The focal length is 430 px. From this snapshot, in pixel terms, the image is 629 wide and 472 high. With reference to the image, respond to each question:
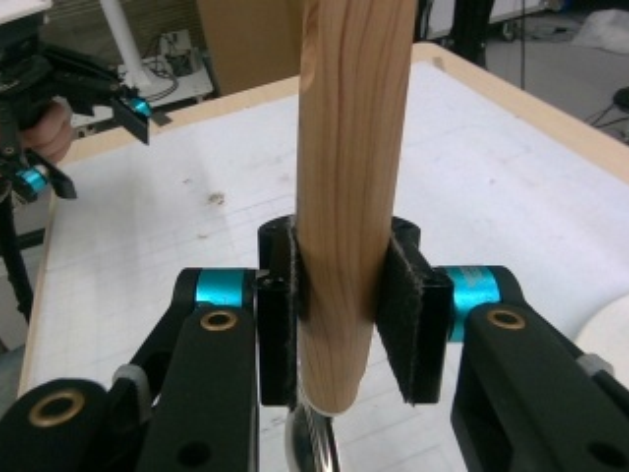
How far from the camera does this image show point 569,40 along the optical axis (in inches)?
85.10

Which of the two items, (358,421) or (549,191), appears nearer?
(358,421)

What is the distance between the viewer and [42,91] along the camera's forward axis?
318 millimetres

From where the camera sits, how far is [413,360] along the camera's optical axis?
8.3cm

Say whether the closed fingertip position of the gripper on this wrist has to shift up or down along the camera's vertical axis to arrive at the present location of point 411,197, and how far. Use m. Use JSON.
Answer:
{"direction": "up", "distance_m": 0.043}

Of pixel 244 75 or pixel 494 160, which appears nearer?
pixel 494 160

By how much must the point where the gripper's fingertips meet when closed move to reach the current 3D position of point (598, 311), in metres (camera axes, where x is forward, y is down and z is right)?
(0.172, 0.041, 0.181)

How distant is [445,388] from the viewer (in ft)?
0.84

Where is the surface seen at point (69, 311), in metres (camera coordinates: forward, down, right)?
(0.338, 0.062, -0.201)

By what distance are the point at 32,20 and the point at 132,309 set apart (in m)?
0.23

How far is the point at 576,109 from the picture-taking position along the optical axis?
5.624 ft

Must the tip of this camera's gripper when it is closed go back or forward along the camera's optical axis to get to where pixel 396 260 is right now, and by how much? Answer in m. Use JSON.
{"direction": "back", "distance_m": 0.023}

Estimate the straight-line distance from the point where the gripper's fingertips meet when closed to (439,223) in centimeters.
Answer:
27.1

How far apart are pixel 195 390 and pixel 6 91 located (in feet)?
1.14

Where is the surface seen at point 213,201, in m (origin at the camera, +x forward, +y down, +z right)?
(0.423, -0.034, -0.102)

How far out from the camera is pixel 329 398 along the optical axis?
0.384 feet

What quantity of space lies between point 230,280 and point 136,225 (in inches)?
14.34

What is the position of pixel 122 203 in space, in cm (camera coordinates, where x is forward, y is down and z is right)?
(44.0, -3.4, -20.3)

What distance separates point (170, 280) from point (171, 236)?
56 mm

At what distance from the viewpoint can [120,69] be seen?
233.4 cm

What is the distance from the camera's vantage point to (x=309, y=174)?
0.278 ft

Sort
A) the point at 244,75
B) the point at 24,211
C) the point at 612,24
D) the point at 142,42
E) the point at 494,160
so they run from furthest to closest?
the point at 142,42 > the point at 612,24 > the point at 244,75 > the point at 24,211 > the point at 494,160

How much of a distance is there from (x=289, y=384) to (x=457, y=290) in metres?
0.04

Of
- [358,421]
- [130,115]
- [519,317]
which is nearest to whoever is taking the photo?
[519,317]

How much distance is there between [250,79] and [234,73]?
0.07 m

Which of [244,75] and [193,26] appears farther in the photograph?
[193,26]

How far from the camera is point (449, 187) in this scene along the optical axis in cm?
39.7
